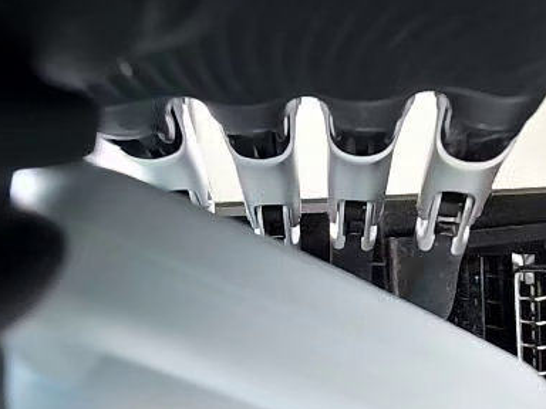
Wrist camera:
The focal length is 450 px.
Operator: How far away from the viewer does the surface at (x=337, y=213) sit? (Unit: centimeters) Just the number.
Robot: 14.5
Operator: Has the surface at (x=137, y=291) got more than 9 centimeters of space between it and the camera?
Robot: Nope.
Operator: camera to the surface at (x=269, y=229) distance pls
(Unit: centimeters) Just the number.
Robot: 14.8
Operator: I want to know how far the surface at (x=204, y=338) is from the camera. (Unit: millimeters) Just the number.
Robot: 65
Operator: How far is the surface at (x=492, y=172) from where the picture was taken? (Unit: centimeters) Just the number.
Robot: 11.7
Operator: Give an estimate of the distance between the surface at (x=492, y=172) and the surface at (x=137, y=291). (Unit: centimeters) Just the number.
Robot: 9.6
